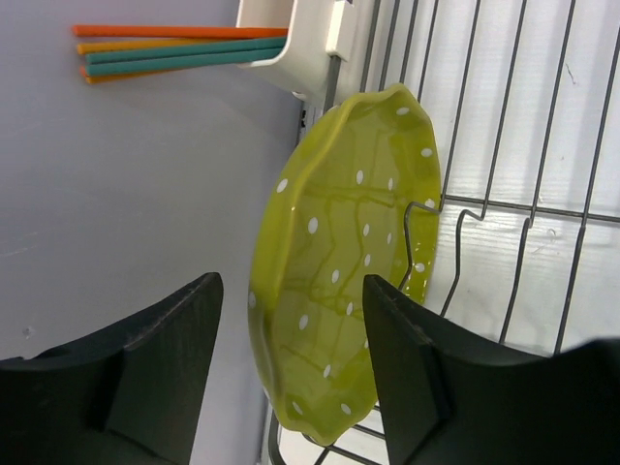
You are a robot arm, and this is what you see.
1. Determine the axial distance between the fingertips and the lime-yellow dotted plate at (364, 162). In meters, please. Return JSON.
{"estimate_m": 0.078}
2. Is the gap between the fingertips and the dish rack at (511, 77) smaller than 0.5 m? Return JSON.
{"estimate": true}
3. What left-right shift would put the TCP in line with the lime-yellow dotted plate at (364, 162)? In meters, please. Return JSON. Use signs: + is right.
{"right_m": 0.036}
